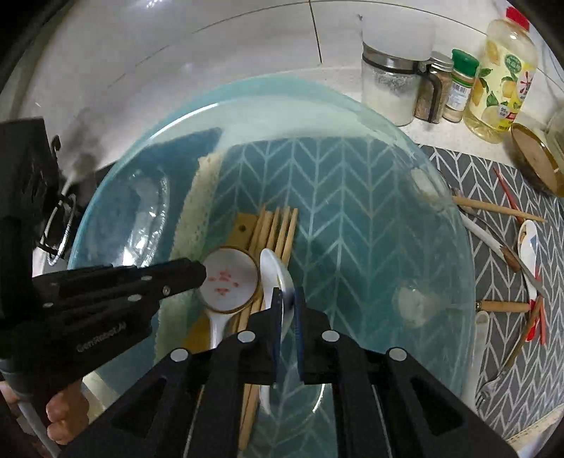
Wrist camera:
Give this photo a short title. Gripper reaching into a clear bowl
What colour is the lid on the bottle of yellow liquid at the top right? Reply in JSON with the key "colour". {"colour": "red"}
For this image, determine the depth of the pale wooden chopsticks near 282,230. 191 mm.
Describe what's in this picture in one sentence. A black gripper reaches over a large clear bowl holding wooden sticks and white spoon-like utensils, with more utensils on a patterned mat and jars and a bottle behind.
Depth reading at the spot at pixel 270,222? 197 mm.
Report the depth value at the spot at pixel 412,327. 146 mm.
